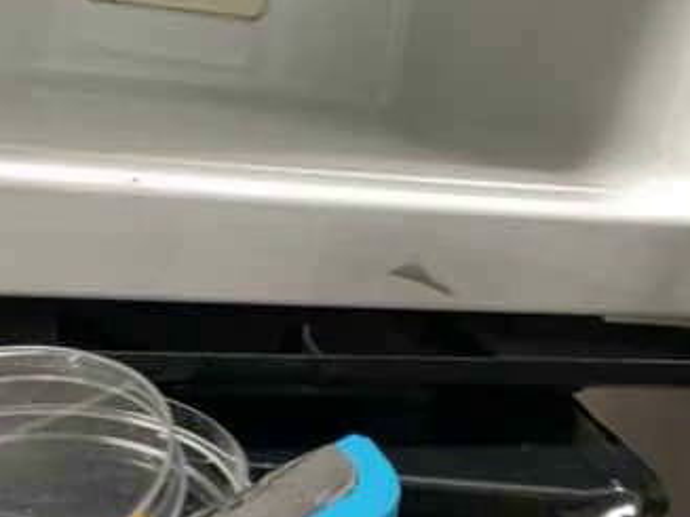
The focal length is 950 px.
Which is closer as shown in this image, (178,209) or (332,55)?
(178,209)

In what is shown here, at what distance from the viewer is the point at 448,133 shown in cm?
48.6

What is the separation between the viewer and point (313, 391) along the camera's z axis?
0.277m

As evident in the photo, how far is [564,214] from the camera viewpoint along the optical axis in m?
0.306

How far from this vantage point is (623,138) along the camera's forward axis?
36.9cm

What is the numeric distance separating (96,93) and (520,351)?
29.0 centimetres

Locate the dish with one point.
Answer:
(13, 477)

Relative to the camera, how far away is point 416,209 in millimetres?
287

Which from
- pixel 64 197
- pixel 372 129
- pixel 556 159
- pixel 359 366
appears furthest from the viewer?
pixel 372 129

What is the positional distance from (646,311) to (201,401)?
150 mm

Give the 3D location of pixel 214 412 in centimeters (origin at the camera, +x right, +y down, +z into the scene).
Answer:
(-4.0, 4.7, 28.5)

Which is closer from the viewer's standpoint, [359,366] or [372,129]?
[359,366]

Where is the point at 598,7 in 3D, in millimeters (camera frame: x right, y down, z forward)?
(96, -96, 393)

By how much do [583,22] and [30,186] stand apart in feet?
0.808

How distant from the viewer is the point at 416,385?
0.941ft

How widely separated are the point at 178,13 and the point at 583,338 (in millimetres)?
300

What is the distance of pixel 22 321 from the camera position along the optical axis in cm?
26.0

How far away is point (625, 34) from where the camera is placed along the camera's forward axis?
1.231 ft
